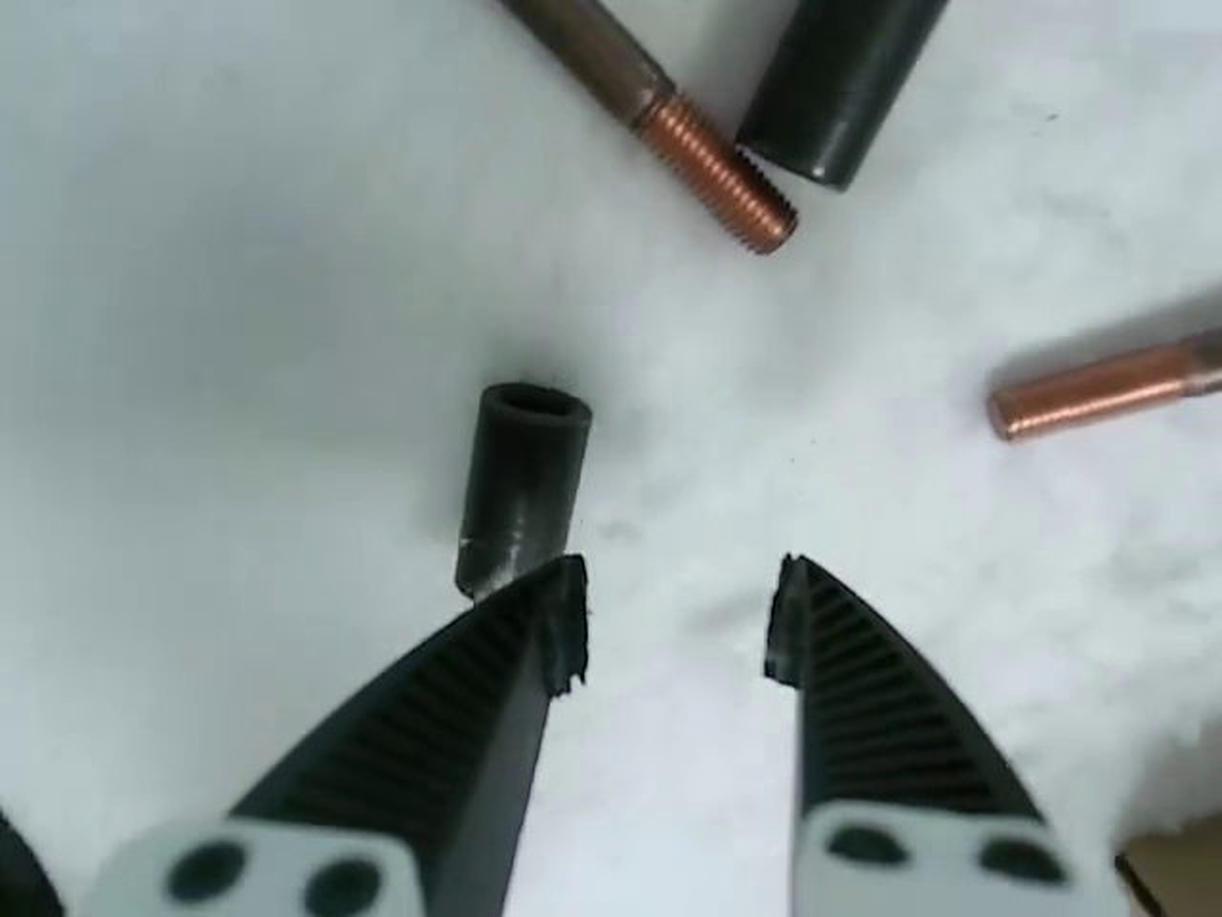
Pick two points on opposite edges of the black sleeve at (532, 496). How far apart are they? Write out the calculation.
Actual size ≈ 1.7 cm
Edges: (466, 486), (573, 503)
Size in the image = √((573 − 466)² + (503 − 486)²) = 108 px
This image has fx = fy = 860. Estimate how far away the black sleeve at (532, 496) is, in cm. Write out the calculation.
Depth = focal length × actual size / size in the image = 860 × 1.7 / 108 = 13.5 cm
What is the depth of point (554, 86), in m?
0.127
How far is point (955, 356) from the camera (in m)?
0.144
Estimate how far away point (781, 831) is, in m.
0.179
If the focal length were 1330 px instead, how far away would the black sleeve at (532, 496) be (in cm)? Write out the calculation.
Depth = focal length × actual size / size in the image = 1330 × 1.7 / 108 = 20.9 cm
